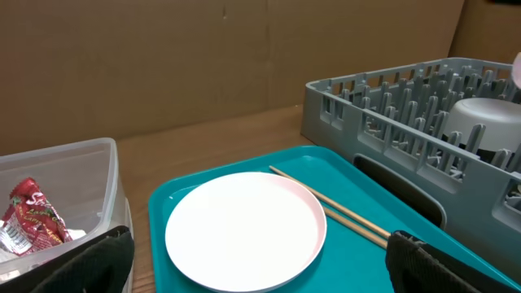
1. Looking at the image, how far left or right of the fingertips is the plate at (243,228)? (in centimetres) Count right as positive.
-2.1
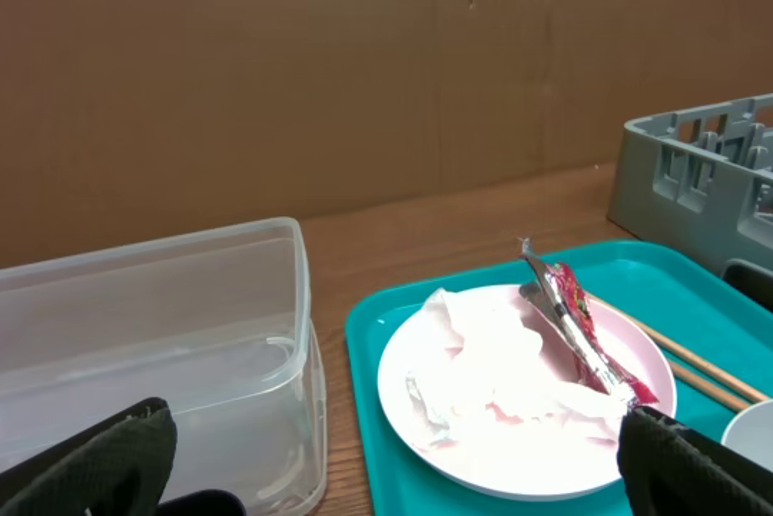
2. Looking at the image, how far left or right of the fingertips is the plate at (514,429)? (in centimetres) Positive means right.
+6.9
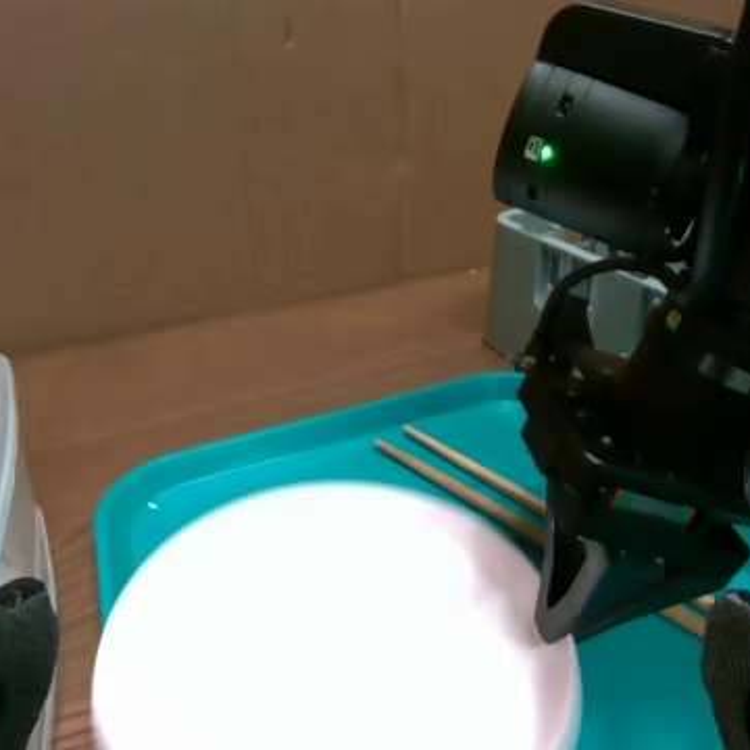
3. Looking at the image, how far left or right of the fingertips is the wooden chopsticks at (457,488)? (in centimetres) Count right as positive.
+4.2
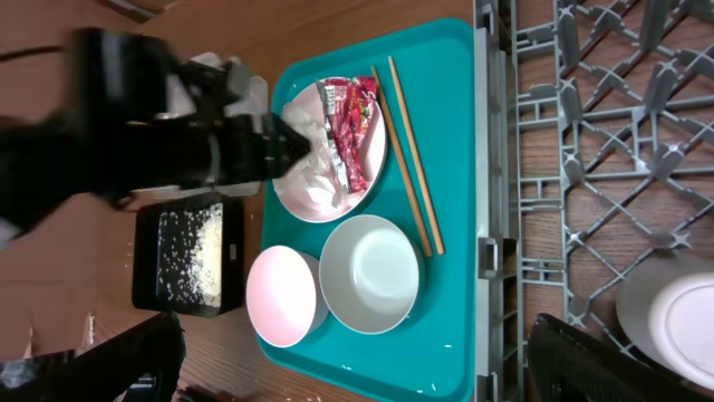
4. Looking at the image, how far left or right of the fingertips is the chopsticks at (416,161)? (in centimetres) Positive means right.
+6.7
